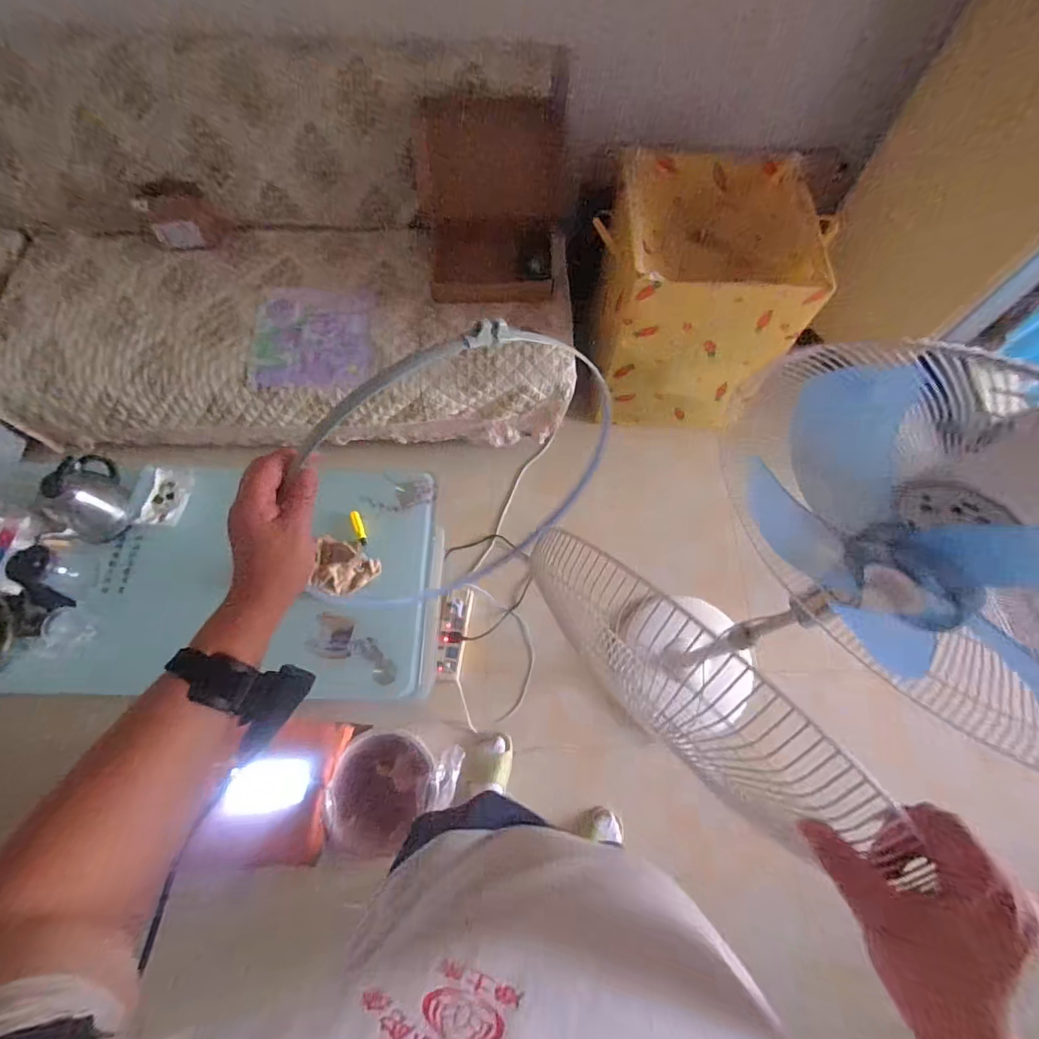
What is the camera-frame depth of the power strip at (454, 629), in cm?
140.6
